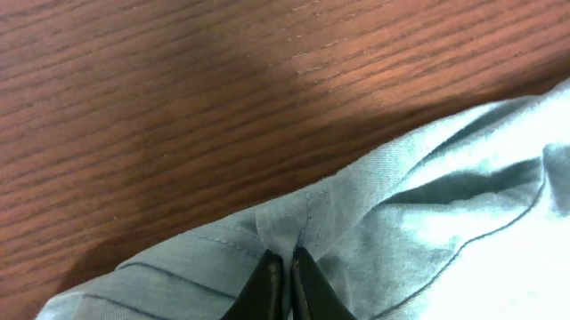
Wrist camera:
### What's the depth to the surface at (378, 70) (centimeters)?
~11.8 centimeters

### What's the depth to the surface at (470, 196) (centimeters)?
~11.2 centimeters

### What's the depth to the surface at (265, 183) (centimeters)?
~11.4 centimeters

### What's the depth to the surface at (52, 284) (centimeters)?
~10.9 centimeters

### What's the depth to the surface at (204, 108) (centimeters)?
~11.5 centimeters

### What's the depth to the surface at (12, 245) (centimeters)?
~10.9 centimeters

